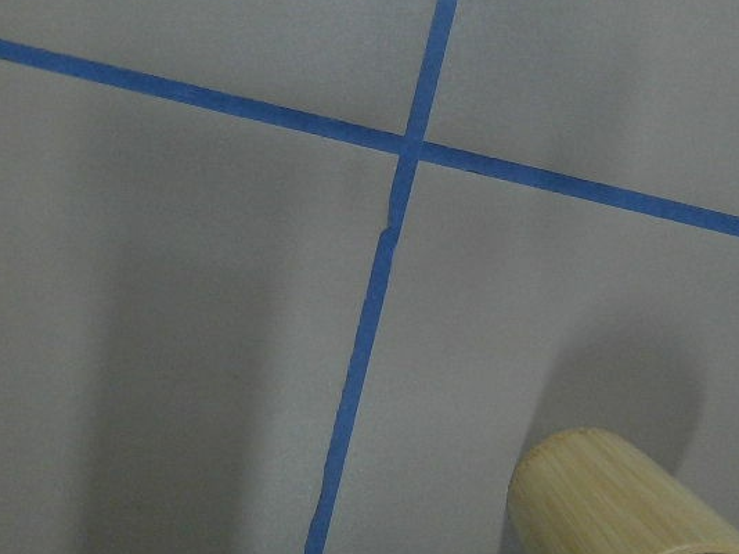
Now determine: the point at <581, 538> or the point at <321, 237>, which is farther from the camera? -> point at <321, 237>
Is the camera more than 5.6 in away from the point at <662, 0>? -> yes
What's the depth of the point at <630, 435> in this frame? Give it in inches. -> 13.5
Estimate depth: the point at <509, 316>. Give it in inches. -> 13.3
